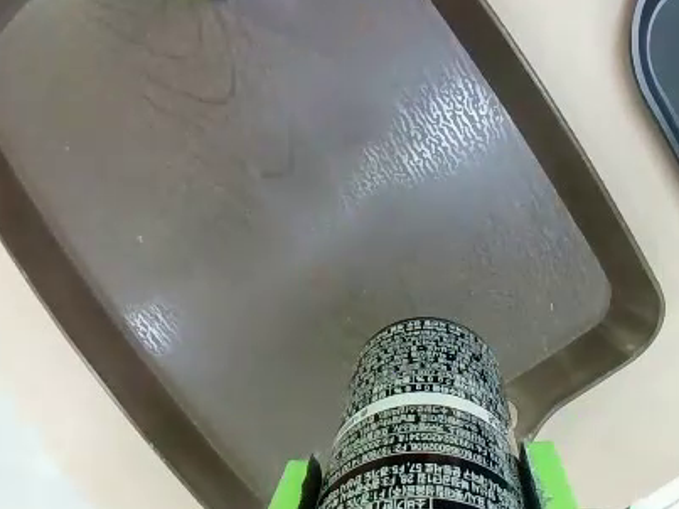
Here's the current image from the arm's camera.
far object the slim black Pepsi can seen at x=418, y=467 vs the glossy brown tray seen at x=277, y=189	The glossy brown tray.
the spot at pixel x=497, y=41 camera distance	28.0 cm.
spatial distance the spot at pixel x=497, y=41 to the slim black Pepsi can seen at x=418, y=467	23.2 cm.
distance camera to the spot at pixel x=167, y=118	32.0 cm.
